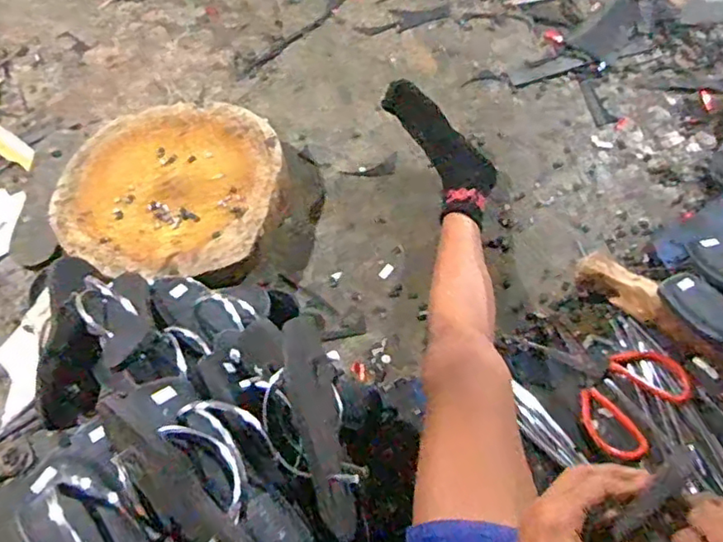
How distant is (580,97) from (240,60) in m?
0.65

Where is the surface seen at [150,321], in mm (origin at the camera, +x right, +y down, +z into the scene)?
(-249, 60, 718)

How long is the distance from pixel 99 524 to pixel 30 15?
117.9 cm

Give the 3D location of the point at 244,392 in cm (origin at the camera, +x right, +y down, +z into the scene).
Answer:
(-12.5, 13.0, 64.6)

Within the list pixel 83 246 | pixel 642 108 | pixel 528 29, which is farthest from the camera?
pixel 528 29

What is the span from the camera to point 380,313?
894 mm

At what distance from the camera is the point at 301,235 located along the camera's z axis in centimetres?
93.8

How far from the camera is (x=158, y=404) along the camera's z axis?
23.86 inches

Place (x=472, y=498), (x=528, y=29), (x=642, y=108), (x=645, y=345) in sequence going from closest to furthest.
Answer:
(x=472, y=498) < (x=645, y=345) < (x=642, y=108) < (x=528, y=29)

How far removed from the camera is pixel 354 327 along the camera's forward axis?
2.899ft

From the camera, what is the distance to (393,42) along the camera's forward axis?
1.14m

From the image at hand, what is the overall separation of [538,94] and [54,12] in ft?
3.40

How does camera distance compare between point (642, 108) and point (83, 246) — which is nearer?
point (83, 246)

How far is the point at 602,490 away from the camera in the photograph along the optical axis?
1.356 ft

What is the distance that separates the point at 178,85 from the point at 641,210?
87.1 cm

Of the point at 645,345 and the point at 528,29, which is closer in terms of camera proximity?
the point at 645,345

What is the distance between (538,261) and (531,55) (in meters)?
0.47

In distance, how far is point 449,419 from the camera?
630mm

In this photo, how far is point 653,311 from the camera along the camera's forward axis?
791mm

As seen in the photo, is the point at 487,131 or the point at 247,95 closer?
the point at 487,131

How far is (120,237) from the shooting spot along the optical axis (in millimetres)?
926

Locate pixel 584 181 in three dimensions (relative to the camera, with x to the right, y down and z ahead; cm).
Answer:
(36.7, -14.8, 95.8)

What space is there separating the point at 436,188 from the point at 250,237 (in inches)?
12.05
